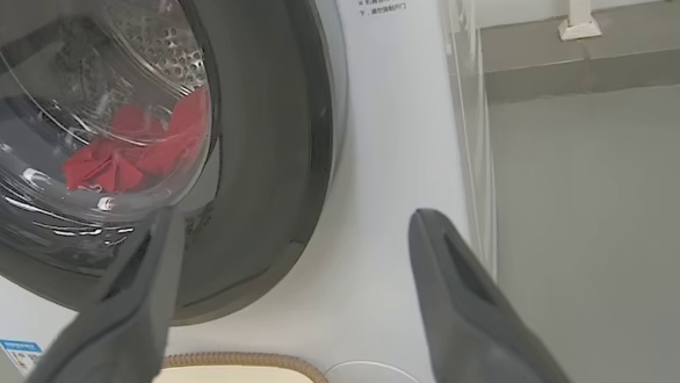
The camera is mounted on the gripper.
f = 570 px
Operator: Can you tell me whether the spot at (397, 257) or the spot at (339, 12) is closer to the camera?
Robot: spot at (339, 12)
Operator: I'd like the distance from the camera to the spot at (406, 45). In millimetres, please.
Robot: 337
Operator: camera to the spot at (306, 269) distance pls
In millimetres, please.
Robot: 463
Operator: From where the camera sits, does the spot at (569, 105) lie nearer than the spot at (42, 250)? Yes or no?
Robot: no
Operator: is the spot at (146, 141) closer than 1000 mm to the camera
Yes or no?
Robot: yes
